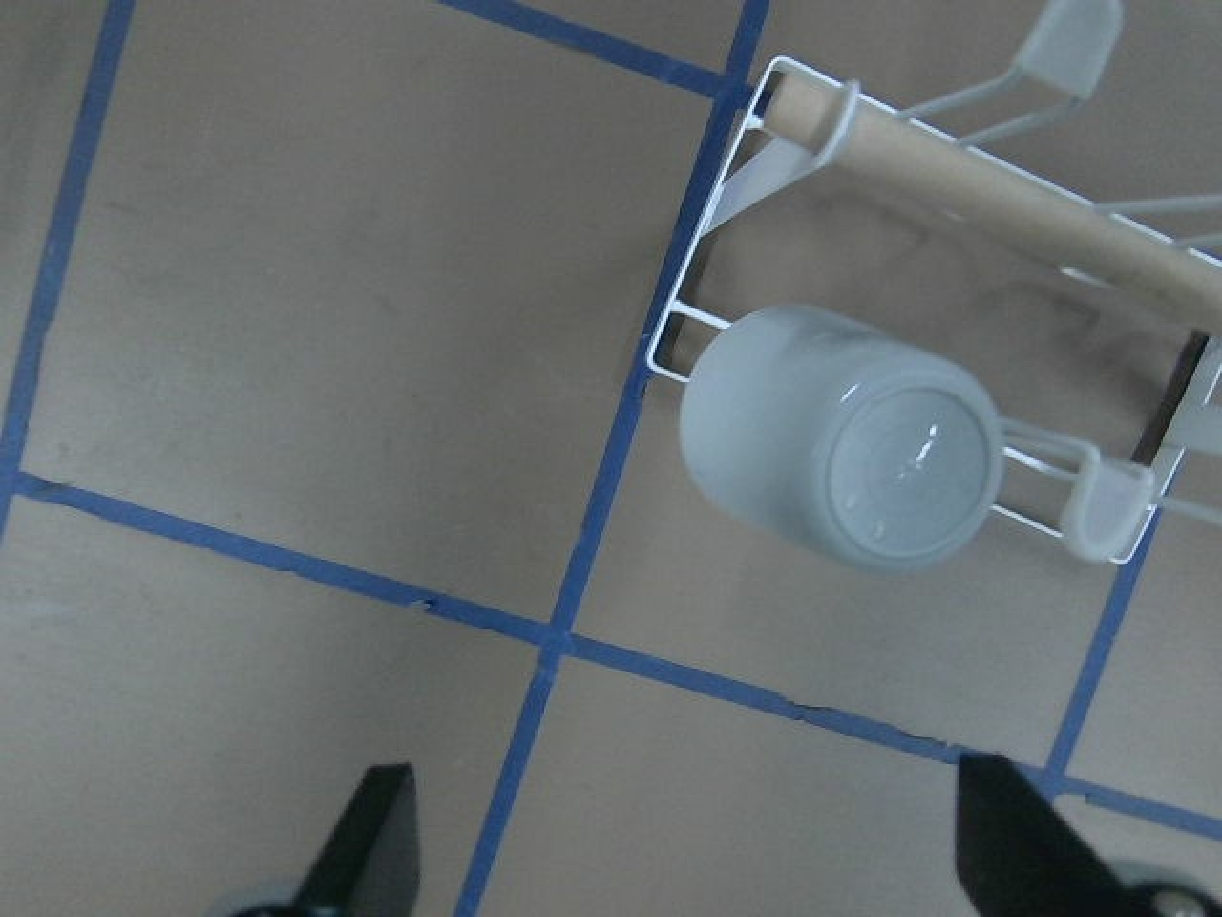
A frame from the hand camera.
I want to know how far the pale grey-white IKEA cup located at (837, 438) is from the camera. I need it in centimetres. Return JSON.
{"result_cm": 21.6}
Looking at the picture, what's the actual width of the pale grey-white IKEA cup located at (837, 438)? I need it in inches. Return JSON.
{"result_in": 2.3}
